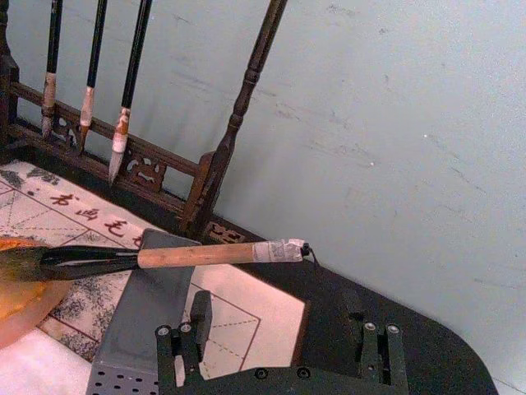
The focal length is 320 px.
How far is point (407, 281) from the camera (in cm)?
42.3
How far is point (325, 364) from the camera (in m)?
0.30
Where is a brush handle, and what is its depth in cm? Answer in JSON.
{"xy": [285, 250], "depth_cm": 20.6}
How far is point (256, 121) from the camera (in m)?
0.40
